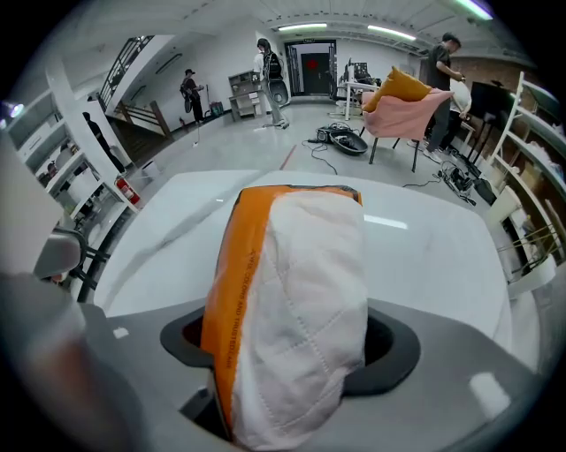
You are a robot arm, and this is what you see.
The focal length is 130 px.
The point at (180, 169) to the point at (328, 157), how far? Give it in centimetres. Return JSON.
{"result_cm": 193.9}
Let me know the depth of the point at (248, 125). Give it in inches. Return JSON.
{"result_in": 94.1}
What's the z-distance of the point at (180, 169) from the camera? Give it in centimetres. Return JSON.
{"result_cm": 155.1}
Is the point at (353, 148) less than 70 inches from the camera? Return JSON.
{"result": true}
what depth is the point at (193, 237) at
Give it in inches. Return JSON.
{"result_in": 8.4}
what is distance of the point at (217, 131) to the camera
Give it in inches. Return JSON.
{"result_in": 100.9}
